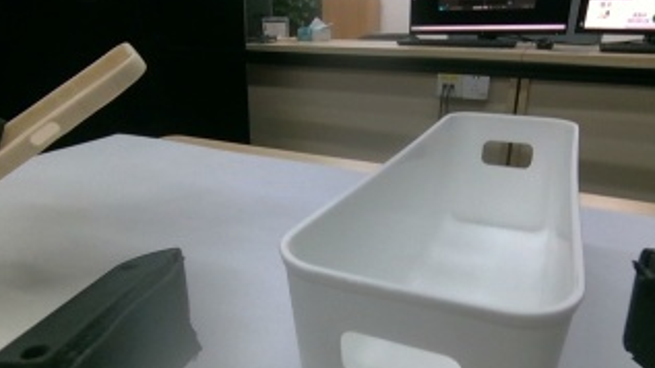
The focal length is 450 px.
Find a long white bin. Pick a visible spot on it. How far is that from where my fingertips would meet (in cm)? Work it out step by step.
Where the fingertips would meet: at (400, 266), depth ≈ 11.2 cm
Long white bin: at (434, 263), depth ≈ 33.6 cm
Forward = object depth - fingertip depth = 33.6 - 11.2 = 22.4 cm
Right of the fingertips ≈ 4.4 cm
Down from the fingertips ≈ 1.4 cm
Distance = √(forward² + right² + down²) = √(22.4² + 4.4² + 1.4²) = 22.9 cm
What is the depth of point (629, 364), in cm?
24.6
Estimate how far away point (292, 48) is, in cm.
138.8
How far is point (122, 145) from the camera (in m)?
0.636
